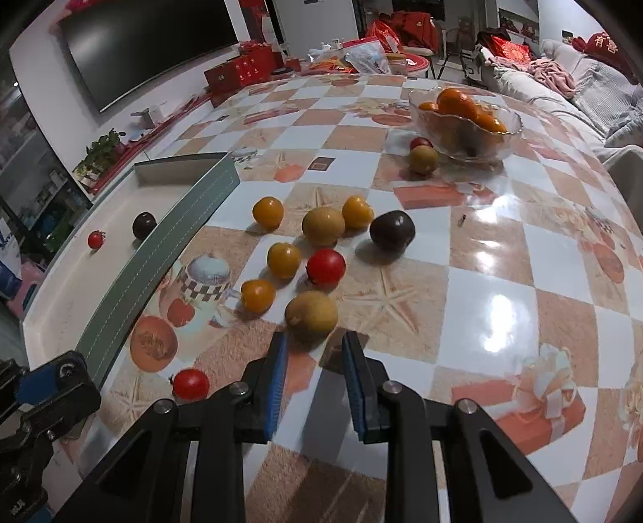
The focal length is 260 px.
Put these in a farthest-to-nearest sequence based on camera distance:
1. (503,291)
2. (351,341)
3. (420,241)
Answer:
1. (420,241)
2. (503,291)
3. (351,341)

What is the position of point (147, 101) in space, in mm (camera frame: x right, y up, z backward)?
(-1441, 1387, -1447)

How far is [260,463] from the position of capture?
0.308 ft

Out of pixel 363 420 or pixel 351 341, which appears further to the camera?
pixel 351 341

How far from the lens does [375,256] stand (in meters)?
0.158

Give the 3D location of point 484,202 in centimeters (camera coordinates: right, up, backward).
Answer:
(13.3, 4.9, -17.3)

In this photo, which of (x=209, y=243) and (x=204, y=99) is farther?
(x=204, y=99)

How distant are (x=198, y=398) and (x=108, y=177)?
1899mm

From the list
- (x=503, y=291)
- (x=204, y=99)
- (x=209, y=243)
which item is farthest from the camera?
(x=204, y=99)

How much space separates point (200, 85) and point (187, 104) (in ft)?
1.499

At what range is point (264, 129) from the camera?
1.035 ft

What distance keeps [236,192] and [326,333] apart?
0.170 metres

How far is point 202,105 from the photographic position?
1789 mm

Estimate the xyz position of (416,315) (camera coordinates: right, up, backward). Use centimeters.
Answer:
(5.2, -2.9, -13.0)

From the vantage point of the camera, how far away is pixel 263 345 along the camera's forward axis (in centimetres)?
13.4

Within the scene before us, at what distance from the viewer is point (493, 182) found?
18.7 centimetres

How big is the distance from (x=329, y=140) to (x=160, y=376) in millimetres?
273

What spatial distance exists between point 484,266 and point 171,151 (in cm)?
46.7

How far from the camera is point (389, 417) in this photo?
67mm

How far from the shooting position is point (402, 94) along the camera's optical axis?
0.337m

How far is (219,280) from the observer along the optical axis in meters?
0.167

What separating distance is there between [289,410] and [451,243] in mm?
142

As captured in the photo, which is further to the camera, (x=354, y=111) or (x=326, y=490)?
(x=354, y=111)
